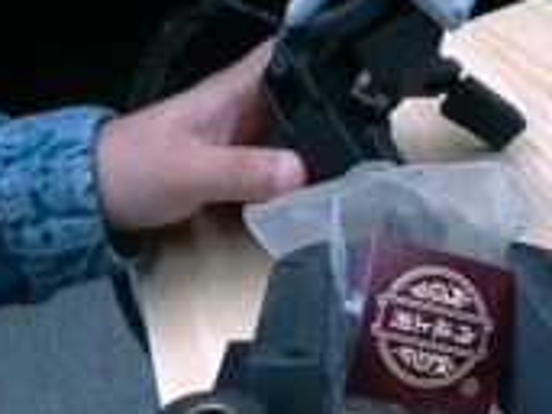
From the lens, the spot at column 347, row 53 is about 276 mm away.
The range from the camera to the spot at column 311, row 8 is 271 mm.
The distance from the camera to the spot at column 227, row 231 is 369 mm.
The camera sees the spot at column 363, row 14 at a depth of 258 mm.
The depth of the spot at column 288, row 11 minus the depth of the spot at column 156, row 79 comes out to -69 mm.
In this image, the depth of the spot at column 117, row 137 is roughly 320 mm.
